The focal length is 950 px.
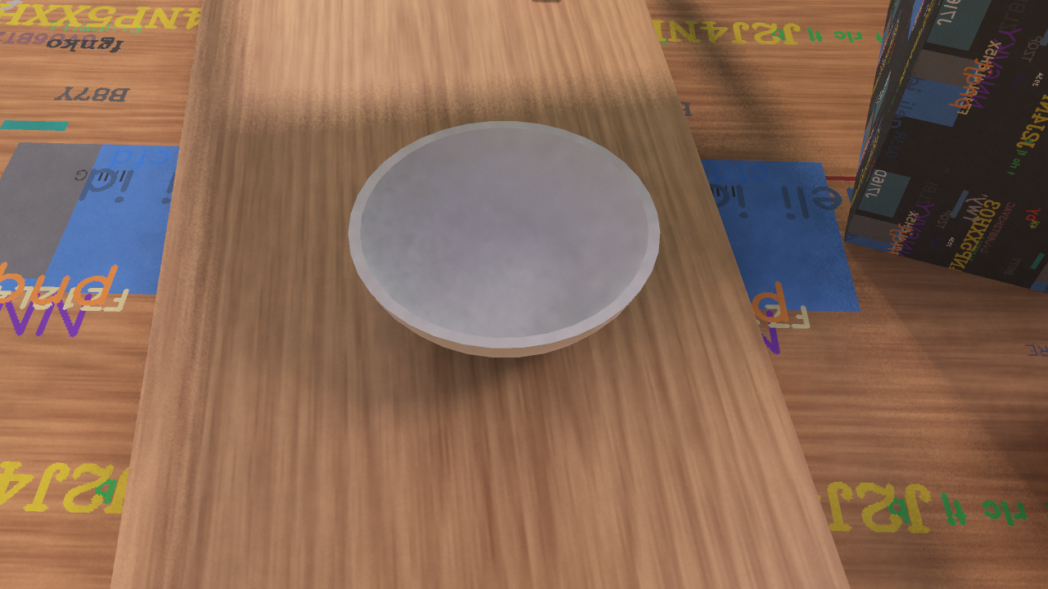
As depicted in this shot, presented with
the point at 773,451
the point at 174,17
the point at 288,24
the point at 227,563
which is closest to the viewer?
the point at 227,563

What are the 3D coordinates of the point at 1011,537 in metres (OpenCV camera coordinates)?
(0.119, 0.059, 0.233)

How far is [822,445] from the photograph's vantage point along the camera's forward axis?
0.248 m

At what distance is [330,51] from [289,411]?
14.6cm

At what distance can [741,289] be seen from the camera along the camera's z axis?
0.265 metres

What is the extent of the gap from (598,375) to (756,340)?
4.4 cm

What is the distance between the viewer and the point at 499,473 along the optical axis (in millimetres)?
227

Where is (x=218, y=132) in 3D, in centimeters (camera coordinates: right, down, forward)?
(-9.7, -5.2, 30.2)

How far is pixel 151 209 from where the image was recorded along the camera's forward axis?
0.976 ft

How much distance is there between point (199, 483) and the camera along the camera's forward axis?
22.4 cm

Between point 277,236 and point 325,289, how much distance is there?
26 millimetres

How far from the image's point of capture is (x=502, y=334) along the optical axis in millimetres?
247

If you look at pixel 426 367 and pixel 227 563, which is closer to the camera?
pixel 227 563

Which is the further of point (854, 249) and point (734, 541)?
point (854, 249)

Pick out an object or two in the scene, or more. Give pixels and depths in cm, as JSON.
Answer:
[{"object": "bowl", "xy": [503, 237], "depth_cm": 27.0}]

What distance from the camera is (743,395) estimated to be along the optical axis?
0.795ft

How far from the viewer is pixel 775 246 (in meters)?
0.292
